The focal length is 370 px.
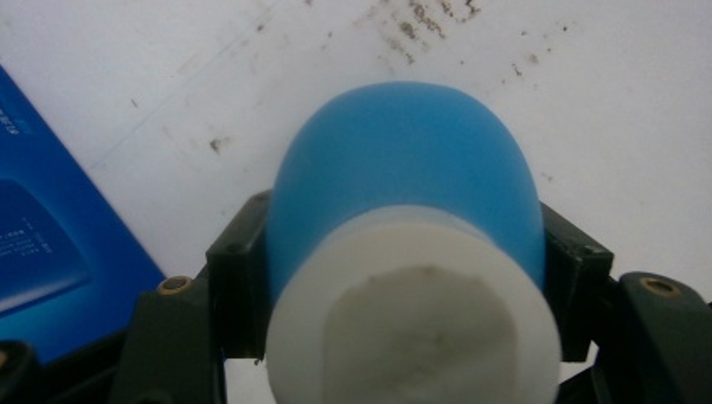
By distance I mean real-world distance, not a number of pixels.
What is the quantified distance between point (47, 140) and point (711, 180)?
39.7cm

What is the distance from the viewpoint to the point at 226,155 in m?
0.228

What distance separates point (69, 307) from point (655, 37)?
0.336 meters

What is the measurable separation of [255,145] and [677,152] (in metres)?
0.246

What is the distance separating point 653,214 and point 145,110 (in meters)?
0.315

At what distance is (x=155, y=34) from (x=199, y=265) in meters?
0.147

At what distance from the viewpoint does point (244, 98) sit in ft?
0.724

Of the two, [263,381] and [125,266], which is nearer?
[125,266]

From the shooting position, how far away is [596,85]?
8.02 inches

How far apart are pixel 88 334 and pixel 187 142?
118 mm

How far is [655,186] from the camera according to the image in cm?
21.1

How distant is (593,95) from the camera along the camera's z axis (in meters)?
0.205

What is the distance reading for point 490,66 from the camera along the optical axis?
0.206m

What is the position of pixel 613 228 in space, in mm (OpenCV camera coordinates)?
(154, 16, 217)

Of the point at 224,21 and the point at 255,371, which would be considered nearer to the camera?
the point at 224,21

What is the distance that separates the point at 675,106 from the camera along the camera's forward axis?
203mm

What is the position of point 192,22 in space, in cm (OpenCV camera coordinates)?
(-9.7, -10.7, 21.5)

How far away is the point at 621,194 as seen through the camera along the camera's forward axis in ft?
0.700

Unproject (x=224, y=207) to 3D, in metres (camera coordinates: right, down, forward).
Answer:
(-0.085, 0.004, 0.234)

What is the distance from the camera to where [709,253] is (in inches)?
8.48
